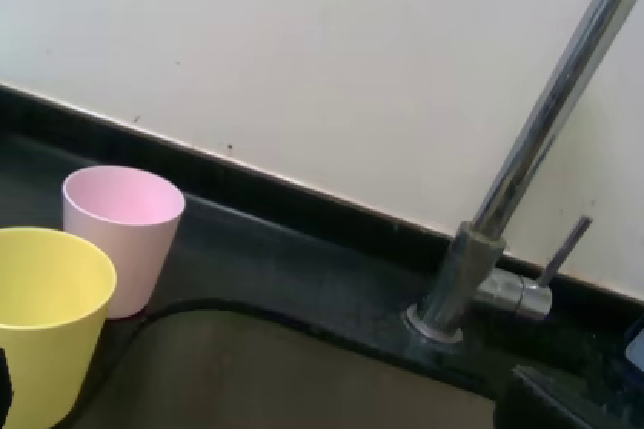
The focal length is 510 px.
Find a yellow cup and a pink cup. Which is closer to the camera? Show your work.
Yellow cup: pixel (25, 279), depth ≈ 27.3 cm
Pink cup: pixel (123, 203), depth ≈ 35.7 cm
Depths: 27.3 < 35.7
Closer to the camera: yellow cup
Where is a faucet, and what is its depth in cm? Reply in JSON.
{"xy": [468, 282], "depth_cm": 41.2}
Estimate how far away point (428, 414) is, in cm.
41.0
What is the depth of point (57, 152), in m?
0.537
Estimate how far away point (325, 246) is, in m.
0.523
